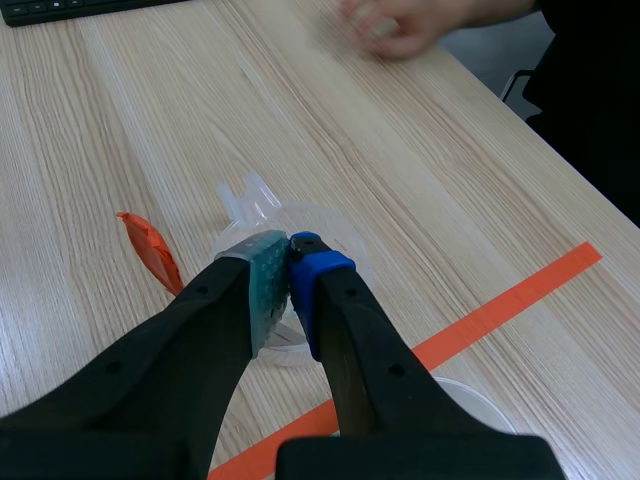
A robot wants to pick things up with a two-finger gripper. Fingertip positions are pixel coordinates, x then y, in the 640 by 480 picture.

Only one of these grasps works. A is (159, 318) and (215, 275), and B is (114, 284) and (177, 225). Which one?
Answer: B

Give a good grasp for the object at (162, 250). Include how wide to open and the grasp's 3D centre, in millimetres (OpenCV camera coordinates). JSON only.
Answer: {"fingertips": [[125, 275], [180, 237]], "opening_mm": 36, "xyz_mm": [-98, 10, 222]}

